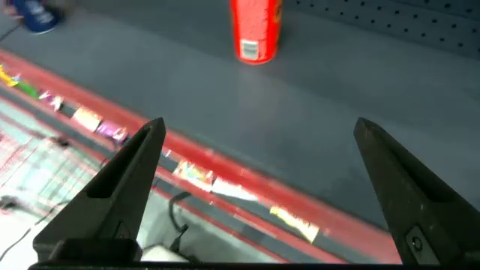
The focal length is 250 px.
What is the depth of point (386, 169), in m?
0.10
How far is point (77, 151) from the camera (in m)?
1.26
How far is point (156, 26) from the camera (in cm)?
42.5
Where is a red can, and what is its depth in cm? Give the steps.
Position in the image: (256, 28)
Opposite edges: (234, 32), (279, 32)
Span in pixels = 279 - 234 = 45 px
Real span ≈ 6.1 cm
Depth = focal length * real span / span in pixels = 250 * 6.1 / 45 = 33.9 cm
